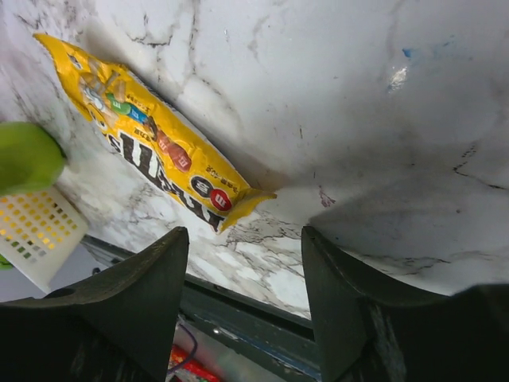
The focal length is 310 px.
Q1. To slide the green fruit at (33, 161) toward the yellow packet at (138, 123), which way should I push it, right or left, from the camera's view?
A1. Right

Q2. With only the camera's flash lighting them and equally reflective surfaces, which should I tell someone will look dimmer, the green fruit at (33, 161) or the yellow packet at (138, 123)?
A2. The green fruit

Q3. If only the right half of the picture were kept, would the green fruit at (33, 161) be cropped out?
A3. Yes

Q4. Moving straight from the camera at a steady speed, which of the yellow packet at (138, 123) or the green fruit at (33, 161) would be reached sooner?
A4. The yellow packet

